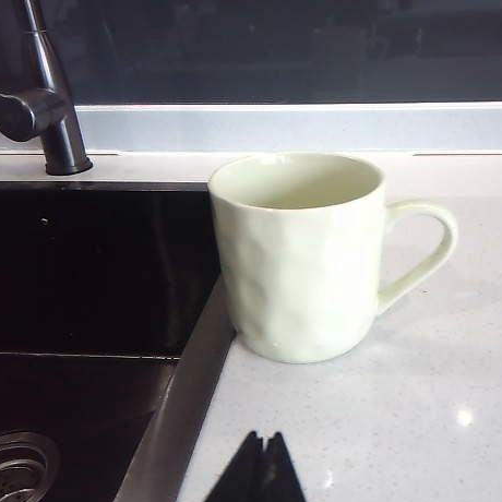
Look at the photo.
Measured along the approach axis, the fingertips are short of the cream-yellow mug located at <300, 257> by 14 cm.
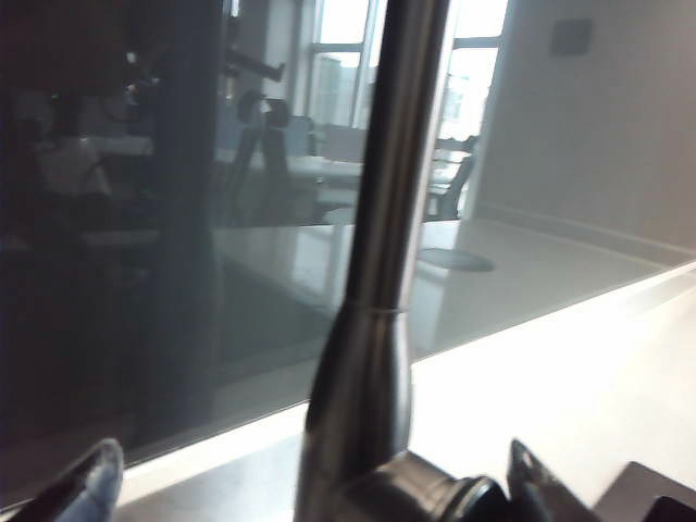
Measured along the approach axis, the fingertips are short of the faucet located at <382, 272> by 8 cm.
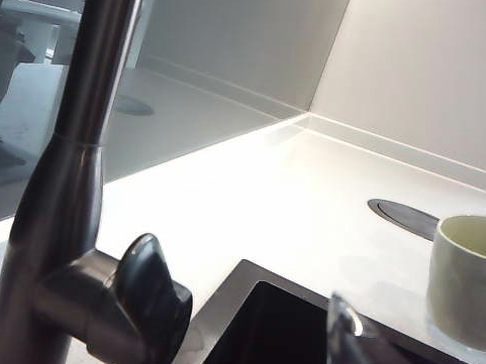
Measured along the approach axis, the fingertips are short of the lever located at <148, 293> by 4 cm.
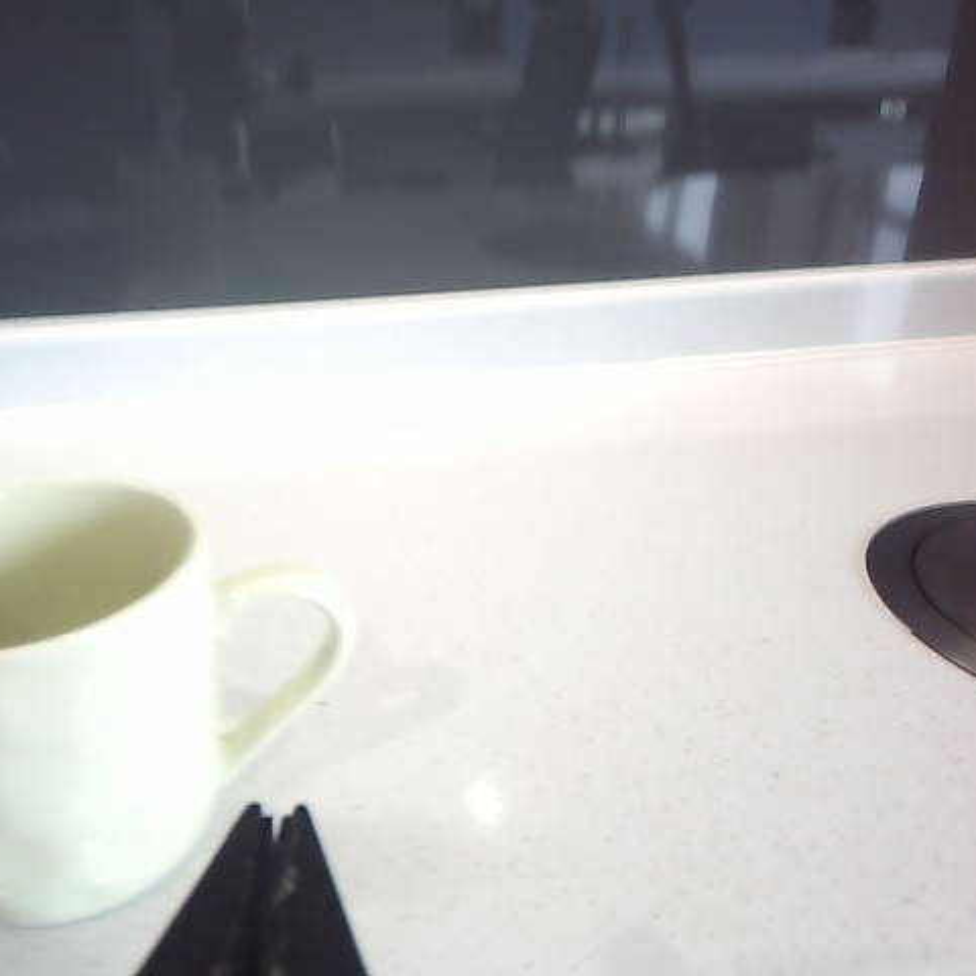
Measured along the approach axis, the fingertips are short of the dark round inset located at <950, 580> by 25 cm.
